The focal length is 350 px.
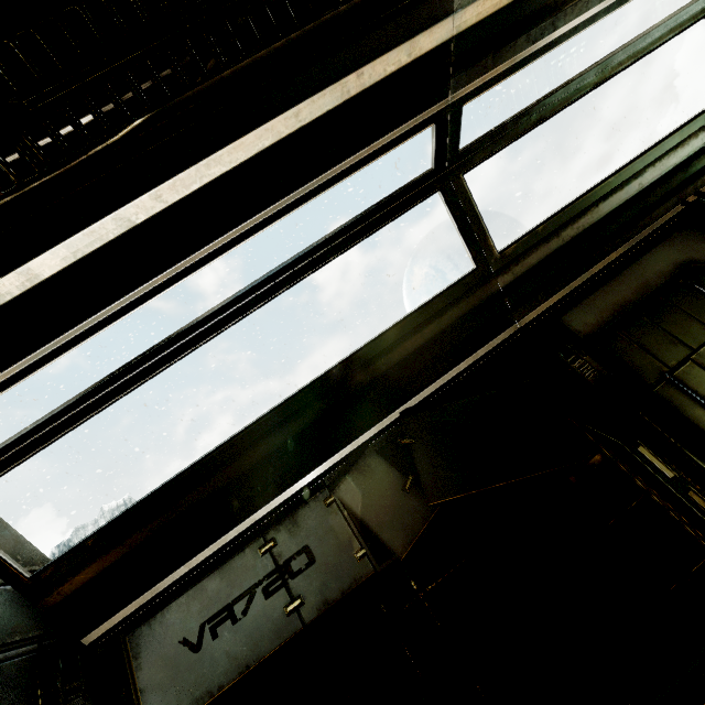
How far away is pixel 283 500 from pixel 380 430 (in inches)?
32.2

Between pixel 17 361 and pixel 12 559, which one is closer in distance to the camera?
pixel 17 361

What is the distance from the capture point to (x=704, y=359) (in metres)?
2.35

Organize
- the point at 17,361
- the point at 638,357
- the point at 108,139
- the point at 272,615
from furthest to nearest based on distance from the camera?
the point at 638,357
the point at 272,615
the point at 17,361
the point at 108,139

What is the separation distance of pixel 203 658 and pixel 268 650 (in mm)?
411

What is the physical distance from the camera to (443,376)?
2.55 meters

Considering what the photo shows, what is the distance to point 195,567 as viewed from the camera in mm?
2330

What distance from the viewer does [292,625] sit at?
6.89 feet

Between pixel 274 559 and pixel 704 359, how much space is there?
3.13 metres

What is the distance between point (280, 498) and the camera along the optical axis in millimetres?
2396

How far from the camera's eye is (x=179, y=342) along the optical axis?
2055 mm

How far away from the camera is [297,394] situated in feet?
7.55

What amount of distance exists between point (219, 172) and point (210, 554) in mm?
2303

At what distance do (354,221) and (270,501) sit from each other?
1.91 m

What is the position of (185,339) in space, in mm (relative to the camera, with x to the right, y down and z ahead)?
(-980, -74, 2070)

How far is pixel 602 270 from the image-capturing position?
8.98 ft

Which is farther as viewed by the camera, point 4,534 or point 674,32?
point 674,32

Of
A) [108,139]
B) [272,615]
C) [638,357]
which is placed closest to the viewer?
[108,139]

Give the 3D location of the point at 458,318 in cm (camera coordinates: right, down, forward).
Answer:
(75, -24, 250)

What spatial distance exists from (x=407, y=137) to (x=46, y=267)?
1.81 meters

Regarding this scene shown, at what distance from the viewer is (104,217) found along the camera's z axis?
1.40 metres

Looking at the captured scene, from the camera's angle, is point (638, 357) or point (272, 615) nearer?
point (272, 615)

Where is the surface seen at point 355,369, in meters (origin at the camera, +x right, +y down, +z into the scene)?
(0.02, 0.11, 2.37)
